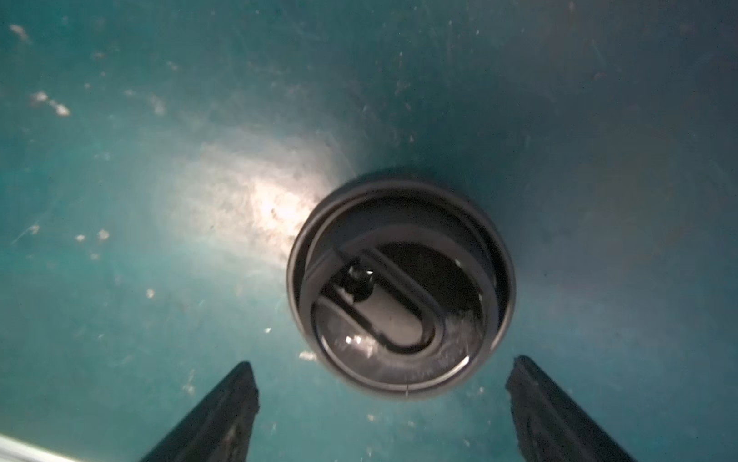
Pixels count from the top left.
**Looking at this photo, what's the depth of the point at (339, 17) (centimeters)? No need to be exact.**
Estimated at 10 cm.

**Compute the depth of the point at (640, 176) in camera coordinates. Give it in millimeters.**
It's roughly 106 mm from the lens.

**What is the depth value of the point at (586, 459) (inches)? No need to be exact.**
That's 3 in.

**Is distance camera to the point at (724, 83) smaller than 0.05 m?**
no

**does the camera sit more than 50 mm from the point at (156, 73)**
yes

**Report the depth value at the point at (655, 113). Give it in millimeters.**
About 99 mm.

